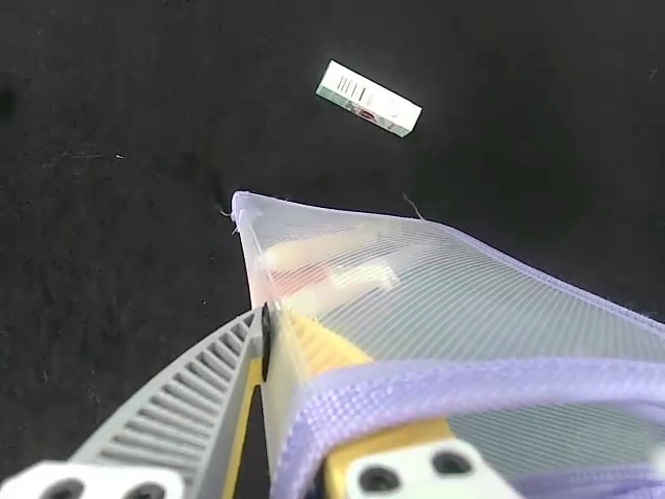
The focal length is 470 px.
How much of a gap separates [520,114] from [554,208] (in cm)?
6.7

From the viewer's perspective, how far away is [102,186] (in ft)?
0.879

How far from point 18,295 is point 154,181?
0.096 metres

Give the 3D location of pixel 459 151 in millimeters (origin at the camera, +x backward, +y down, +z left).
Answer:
(-305, -59, -89)

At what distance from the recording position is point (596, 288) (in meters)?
0.330

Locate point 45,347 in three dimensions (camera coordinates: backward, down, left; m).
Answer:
(-0.264, 0.058, 0.153)

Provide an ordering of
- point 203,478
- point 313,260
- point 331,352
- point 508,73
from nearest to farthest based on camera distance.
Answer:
1. point 203,478
2. point 331,352
3. point 313,260
4. point 508,73

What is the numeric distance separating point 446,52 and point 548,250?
14.7 cm

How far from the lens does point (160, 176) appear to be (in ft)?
0.895

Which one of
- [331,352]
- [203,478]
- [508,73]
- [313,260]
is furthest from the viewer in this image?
[508,73]

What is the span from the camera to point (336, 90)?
0.287 metres

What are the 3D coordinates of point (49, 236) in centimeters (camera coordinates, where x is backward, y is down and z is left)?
(-26.3, -0.4, 15.1)

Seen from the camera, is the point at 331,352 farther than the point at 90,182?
No

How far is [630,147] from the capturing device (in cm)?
32.4

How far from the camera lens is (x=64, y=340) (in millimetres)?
265

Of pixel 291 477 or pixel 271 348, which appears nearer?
pixel 291 477

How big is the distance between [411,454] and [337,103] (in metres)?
0.249

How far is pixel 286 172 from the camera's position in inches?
11.29

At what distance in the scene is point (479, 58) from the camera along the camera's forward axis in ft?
0.992

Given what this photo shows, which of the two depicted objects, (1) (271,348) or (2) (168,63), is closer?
(1) (271,348)

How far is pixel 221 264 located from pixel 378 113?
0.438 feet

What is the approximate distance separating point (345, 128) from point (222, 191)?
0.086 meters

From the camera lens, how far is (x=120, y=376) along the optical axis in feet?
0.895
